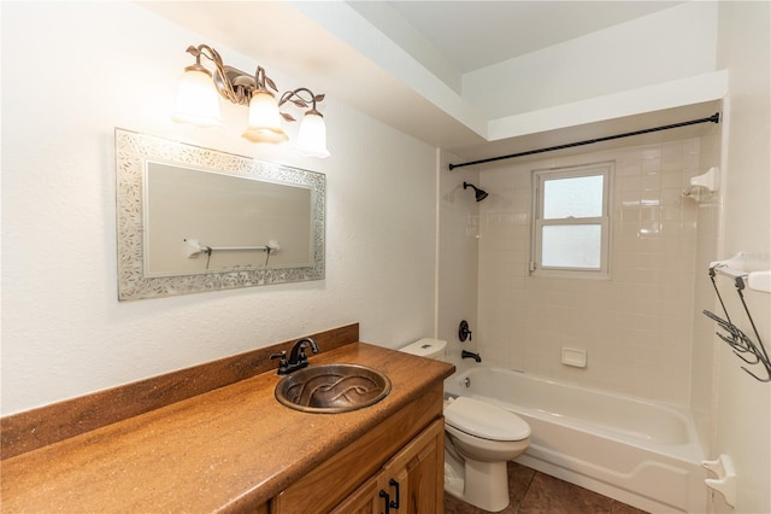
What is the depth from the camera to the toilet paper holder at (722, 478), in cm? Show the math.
Edge pixels: (725, 454), (733, 509)
Physical size across the line of sight ≈ 19.7 cm
Size in the image = sqrt((733 - 725)^2 + (509 - 454)^2) = 56 px
Focal length ≈ 330 px
Depth = focal length * physical size / size in the image = 330 * 19.7 / 56 = 116.1 cm
